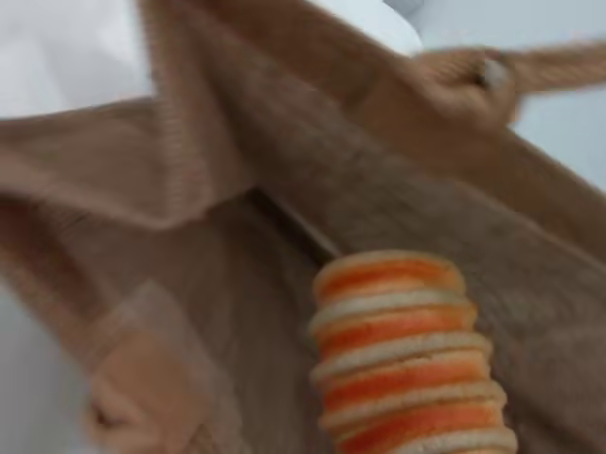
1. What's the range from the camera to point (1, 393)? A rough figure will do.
around 24 cm
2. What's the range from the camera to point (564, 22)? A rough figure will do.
around 59 cm
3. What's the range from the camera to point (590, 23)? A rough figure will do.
around 57 cm
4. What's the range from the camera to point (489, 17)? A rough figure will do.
around 63 cm
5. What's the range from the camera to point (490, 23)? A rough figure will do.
around 63 cm
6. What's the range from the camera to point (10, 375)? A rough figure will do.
around 24 cm
